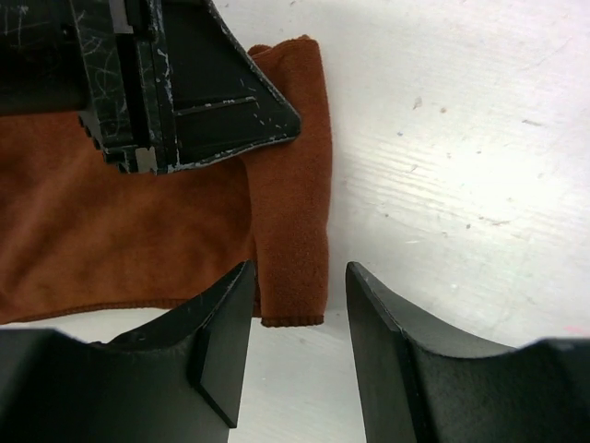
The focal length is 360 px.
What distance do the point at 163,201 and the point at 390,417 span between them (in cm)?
19.0

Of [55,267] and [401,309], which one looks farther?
[55,267]

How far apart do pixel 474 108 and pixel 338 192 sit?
9.1 centimetres

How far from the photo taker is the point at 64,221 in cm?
23.6

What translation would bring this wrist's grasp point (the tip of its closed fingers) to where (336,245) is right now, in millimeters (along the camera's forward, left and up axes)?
(72, -22, 7)

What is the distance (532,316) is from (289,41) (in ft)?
0.662

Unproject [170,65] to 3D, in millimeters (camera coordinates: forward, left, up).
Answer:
(140, 51, 63)

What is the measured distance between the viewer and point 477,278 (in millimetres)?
205

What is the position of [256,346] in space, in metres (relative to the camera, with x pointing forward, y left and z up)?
(0.232, 0.029, -0.076)

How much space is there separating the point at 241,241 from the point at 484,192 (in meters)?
0.144

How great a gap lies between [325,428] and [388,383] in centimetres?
17.1

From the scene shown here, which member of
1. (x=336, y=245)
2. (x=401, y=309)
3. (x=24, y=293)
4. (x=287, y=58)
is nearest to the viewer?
(x=401, y=309)

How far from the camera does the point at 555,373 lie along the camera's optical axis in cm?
3.2

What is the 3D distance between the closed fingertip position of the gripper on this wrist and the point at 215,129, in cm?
7.3

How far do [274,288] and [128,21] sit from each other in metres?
0.124

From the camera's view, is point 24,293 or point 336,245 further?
point 24,293

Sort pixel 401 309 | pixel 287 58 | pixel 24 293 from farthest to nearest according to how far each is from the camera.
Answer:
pixel 24 293, pixel 287 58, pixel 401 309

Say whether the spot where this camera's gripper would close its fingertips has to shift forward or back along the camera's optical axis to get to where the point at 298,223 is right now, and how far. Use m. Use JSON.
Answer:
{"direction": "forward", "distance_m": 0.037}

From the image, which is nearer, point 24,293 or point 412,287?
point 412,287

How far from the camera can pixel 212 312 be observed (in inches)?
3.60

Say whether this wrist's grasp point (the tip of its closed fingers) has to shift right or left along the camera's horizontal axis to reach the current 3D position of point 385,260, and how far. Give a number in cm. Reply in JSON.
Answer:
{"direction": "right", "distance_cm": 5.1}

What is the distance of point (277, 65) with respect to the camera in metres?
0.195

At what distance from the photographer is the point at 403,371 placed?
0.067 meters

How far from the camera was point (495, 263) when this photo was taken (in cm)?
20.4

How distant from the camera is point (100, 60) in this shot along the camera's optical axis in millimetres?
111

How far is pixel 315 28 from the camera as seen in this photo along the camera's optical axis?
0.223 meters

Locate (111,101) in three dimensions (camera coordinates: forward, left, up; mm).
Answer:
(117, 63, 41)
